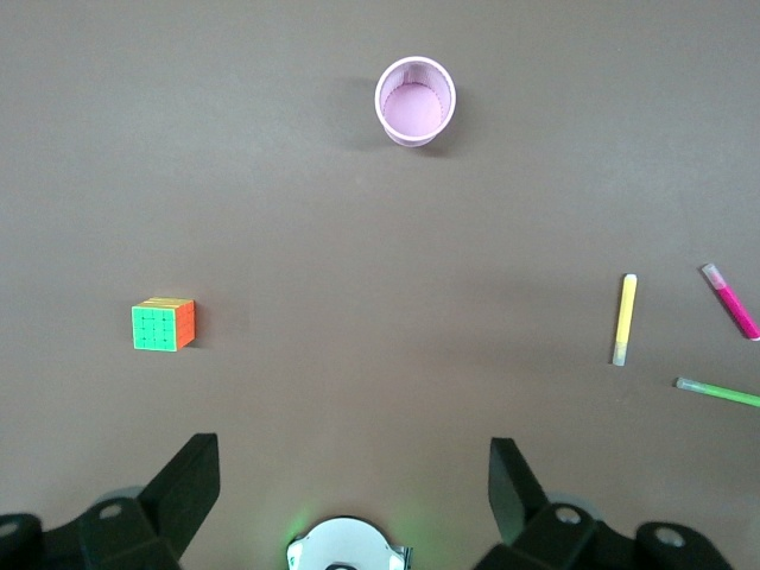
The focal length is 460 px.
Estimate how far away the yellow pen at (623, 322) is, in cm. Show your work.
Physical size: about 13.1 cm
Opposite edges: (617, 365), (631, 275)
Size in the image = sqrt((631 - 617)^2 + (365 - 275)^2) = 91 px
Depth = focal length * physical size / size in the image = 460 * 13.1 / 91 = 66.2 cm
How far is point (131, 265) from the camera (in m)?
0.660
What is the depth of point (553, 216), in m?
0.624
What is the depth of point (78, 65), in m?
0.607
